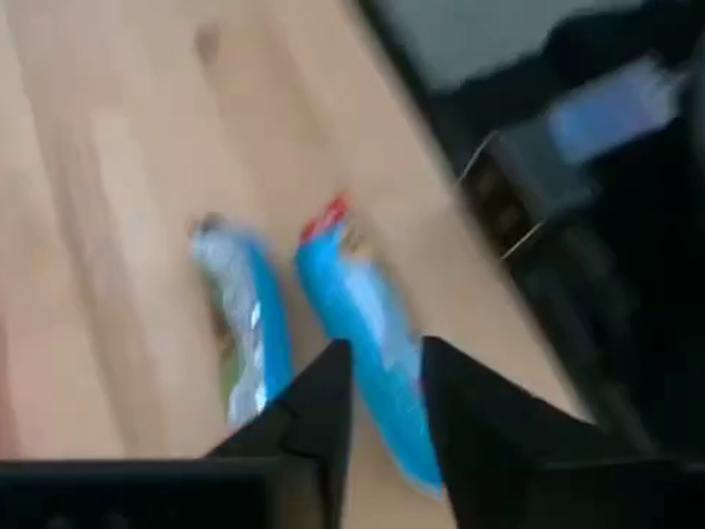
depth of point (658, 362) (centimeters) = 21.3
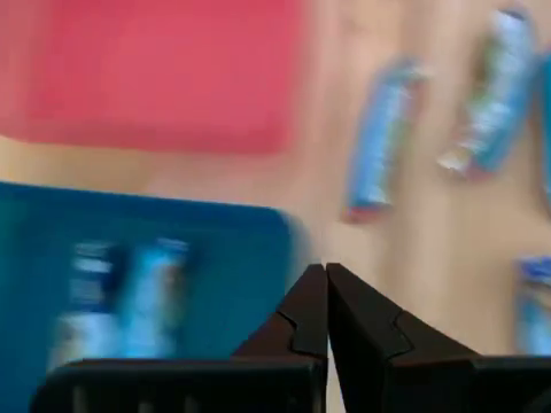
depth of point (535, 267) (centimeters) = 24.5
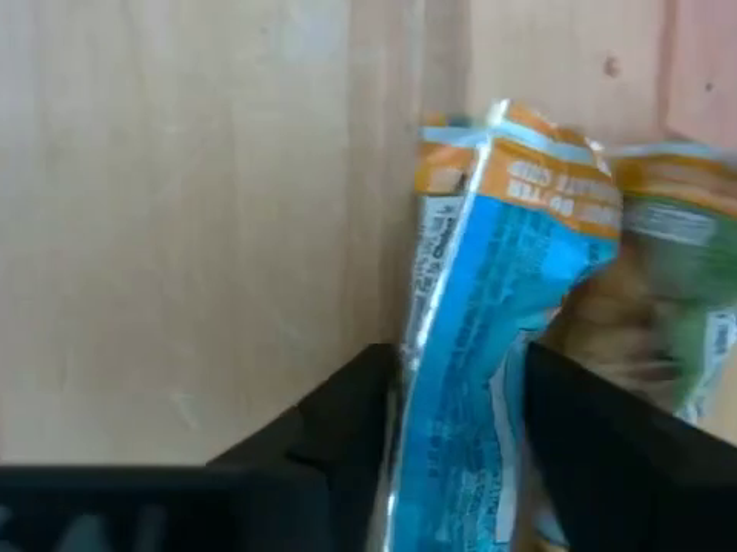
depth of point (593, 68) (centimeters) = 8.2
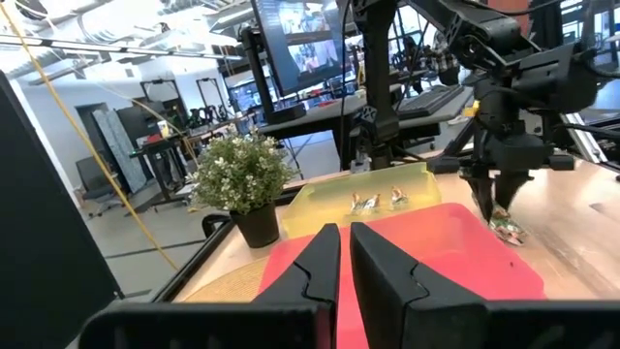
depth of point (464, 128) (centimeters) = 72.0
